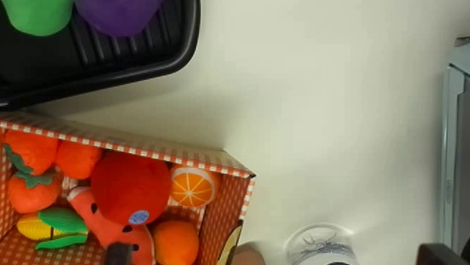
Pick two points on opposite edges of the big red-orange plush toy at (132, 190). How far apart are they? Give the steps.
Actual span ~ 7.8 cm
Edges: (91, 182), (167, 198)
Apparent span = sqrt((167 - 91)**2 + (198 - 182)**2) = 78 px
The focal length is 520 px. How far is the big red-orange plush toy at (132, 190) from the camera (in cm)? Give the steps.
Distance from the camera = focal length * actual span / apparent span = 520 * 7.8 / 78 = 52.0 cm
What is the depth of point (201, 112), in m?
0.551
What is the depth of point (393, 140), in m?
0.552
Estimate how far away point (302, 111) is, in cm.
54.4
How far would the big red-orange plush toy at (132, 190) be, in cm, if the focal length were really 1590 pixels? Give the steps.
Distance from the camera = focal length * actual span / apparent span = 1590 * 7.8 / 78 = 159.0 cm
